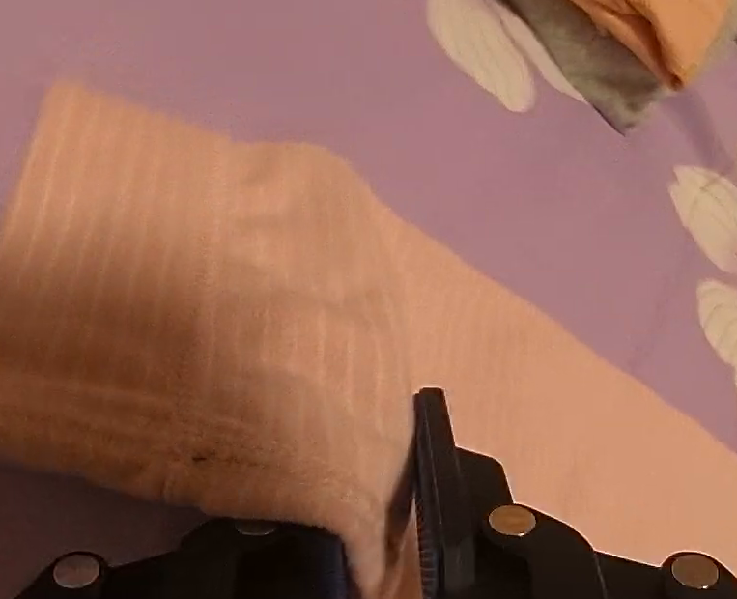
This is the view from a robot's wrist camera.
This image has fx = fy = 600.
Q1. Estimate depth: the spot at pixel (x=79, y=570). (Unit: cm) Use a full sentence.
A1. The camera sees the spot at pixel (x=79, y=570) at a depth of 7.0 cm.

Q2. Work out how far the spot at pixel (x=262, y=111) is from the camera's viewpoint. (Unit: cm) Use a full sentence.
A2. The distance from the camera to the spot at pixel (x=262, y=111) is 15.8 cm.

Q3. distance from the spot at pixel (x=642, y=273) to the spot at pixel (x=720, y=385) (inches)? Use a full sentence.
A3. The spot at pixel (x=720, y=385) lies at a distance from the spot at pixel (x=642, y=273) of about 3.0 in.

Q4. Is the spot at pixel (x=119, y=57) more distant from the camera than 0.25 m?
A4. No

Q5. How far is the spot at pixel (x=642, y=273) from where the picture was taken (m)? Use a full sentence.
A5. The spot at pixel (x=642, y=273) appears at a camera distance of 0.256 m.

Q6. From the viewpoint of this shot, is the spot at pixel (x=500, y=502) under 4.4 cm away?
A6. No

